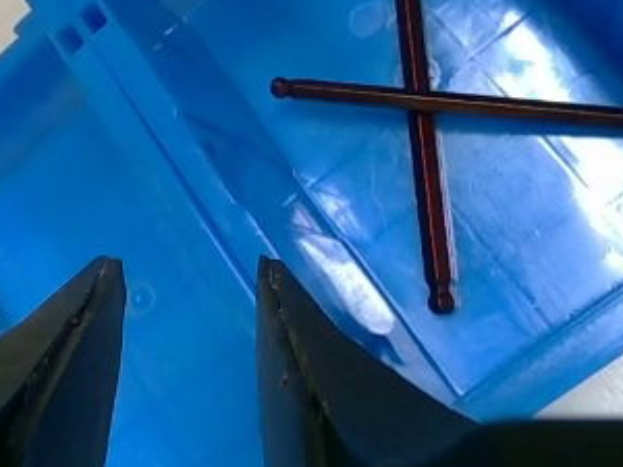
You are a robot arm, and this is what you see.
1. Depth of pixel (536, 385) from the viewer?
The camera is 8.1 in from pixel (536, 385).
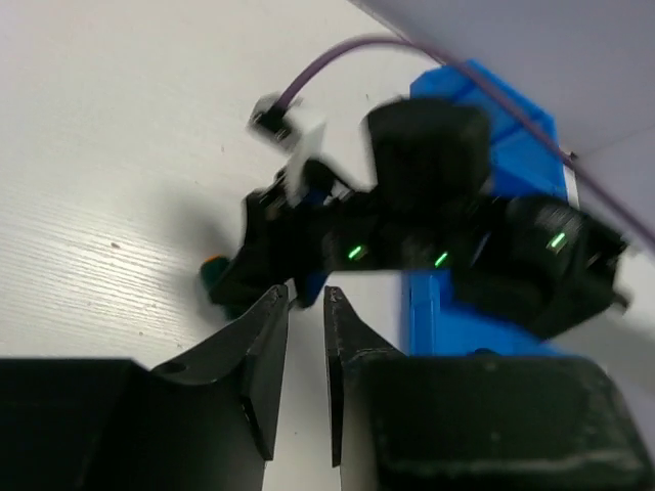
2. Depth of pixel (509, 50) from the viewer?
The camera is 28.4 in from pixel (509, 50).
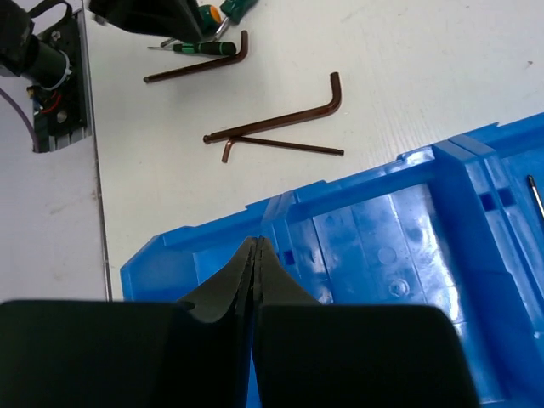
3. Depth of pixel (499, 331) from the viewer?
The camera is 10.3 in from pixel (499, 331).
